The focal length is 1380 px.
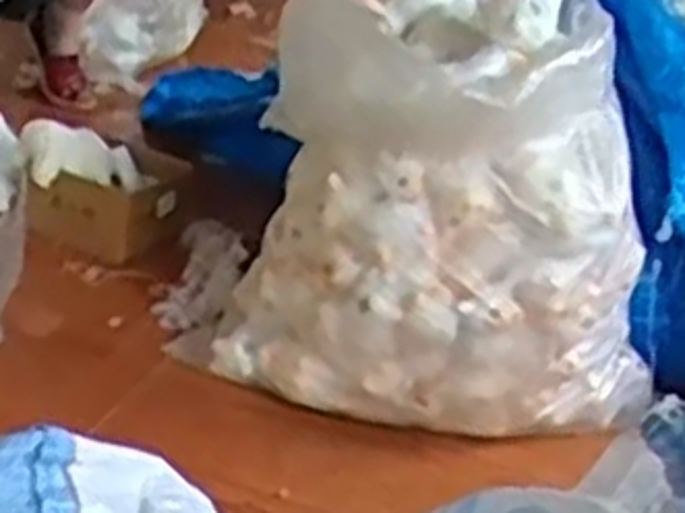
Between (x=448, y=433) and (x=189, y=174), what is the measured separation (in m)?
0.633

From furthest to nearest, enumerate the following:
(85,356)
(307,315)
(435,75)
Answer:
(85,356) → (307,315) → (435,75)

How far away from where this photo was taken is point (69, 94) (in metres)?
2.220

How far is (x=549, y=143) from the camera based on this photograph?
138.5cm

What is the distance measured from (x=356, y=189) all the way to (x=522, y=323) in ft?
0.707

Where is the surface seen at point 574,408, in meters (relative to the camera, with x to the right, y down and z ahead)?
(0.248, 0.164, 1.514)

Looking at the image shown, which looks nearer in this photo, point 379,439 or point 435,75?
point 435,75

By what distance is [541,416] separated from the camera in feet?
4.945

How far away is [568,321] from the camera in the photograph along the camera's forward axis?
4.722 feet

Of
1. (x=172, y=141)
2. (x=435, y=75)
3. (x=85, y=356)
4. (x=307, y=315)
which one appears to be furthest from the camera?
(x=172, y=141)

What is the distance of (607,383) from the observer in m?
1.540

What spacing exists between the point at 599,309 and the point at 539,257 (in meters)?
0.111

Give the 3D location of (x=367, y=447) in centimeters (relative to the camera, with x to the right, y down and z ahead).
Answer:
(2.6, 20.3, 147.2)

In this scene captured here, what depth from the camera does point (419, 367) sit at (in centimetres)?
144.3

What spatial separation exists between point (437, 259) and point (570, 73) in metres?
0.220

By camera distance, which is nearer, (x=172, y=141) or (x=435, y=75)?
(x=435, y=75)

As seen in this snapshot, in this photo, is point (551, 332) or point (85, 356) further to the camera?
point (85, 356)

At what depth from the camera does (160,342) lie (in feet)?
5.246

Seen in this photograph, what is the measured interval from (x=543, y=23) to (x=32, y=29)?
1.046 meters

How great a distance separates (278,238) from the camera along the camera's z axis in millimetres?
1485

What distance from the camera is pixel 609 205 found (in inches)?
54.55

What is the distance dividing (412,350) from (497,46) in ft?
1.043

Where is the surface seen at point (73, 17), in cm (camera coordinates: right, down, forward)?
(-42.6, -38.0, 217.7)
